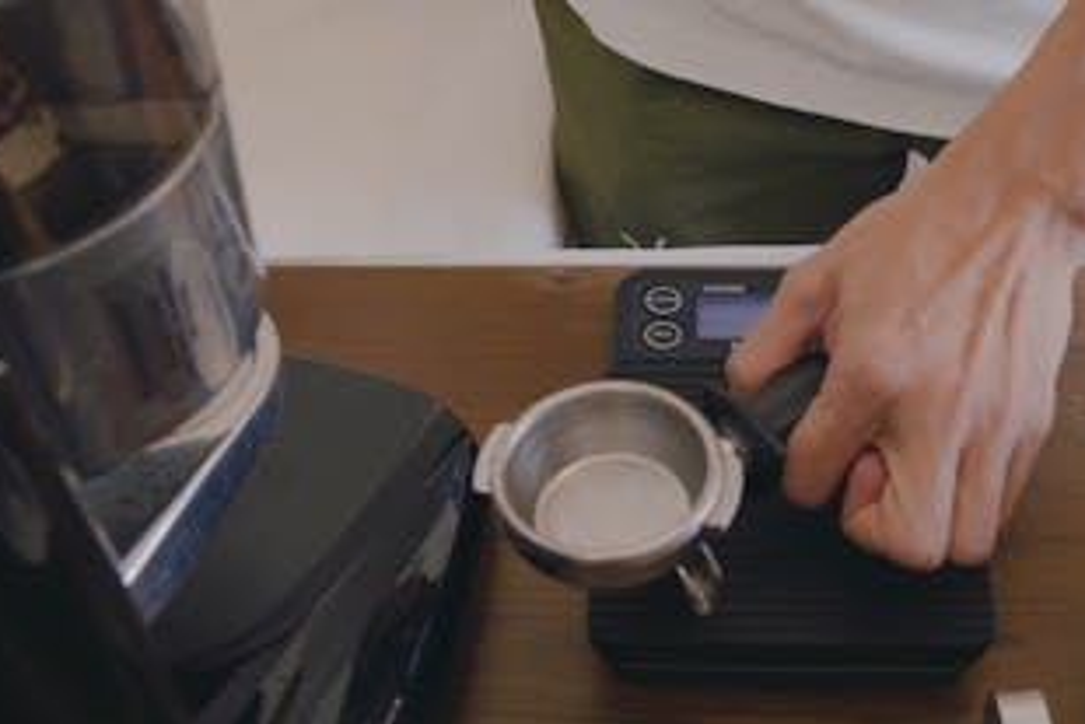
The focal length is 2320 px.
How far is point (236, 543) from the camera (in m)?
0.67
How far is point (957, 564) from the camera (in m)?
0.72
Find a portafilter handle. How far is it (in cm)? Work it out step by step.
Pixel: (768, 417)
Edges: (743, 480), (810, 355)
Size in pixels = √((810 - 743)² + (480 - 355)²) = 142 px
True size ≈ 4.4 cm
Depth = focal length × true size / size in pixels = 2320 × 4.4 / 142 = 71.9 cm
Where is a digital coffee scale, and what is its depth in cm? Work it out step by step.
Pixel: (771, 540)
Edges: (621, 285), (855, 680)
Size in pixels = √((855 - 621)² + (680 - 285)²) = 459 px
True size ≈ 14.1 cm
Depth = focal length × true size / size in pixels = 2320 × 14.1 / 459 = 71.3 cm
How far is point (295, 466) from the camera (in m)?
0.70
